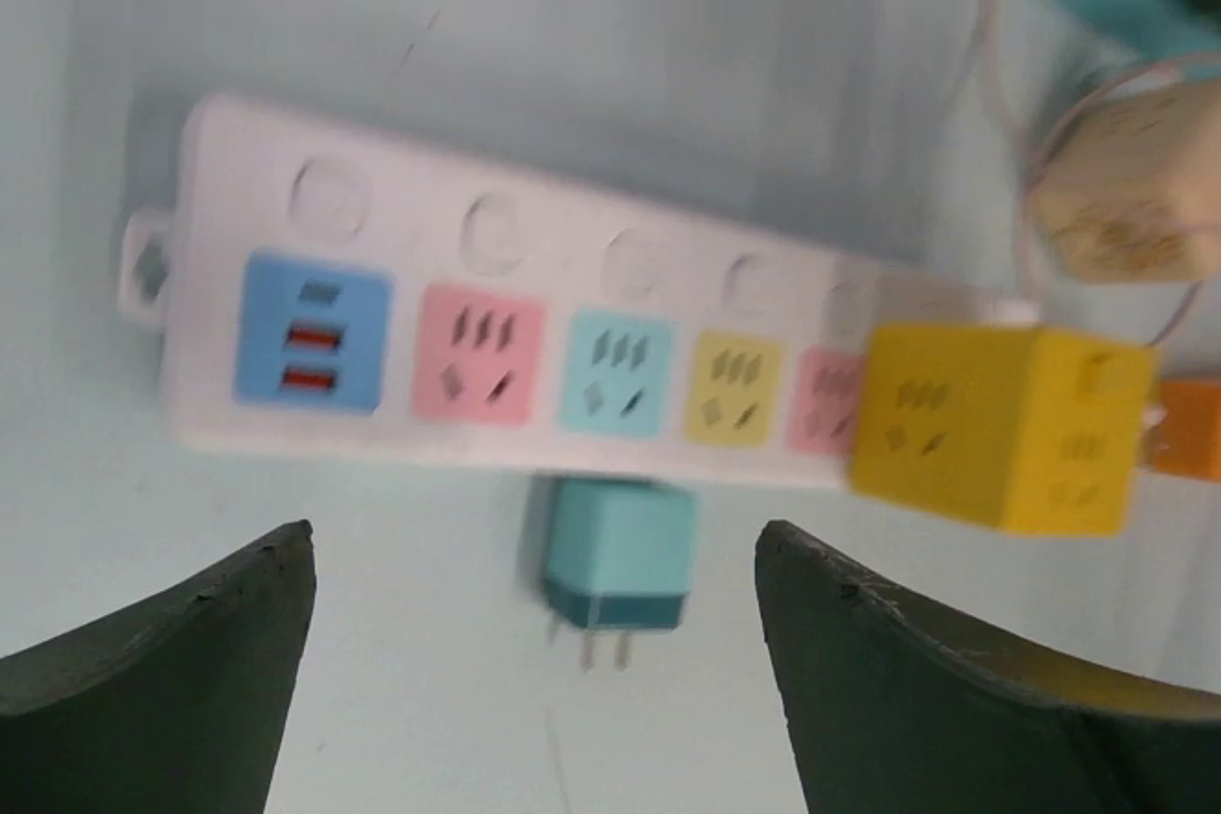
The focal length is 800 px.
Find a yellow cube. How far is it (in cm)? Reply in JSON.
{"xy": [999, 431], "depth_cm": 22.1}
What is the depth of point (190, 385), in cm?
17.4
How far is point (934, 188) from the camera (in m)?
0.308
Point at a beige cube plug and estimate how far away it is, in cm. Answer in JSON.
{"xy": [1168, 157], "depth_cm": 29.0}
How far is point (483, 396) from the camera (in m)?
0.205
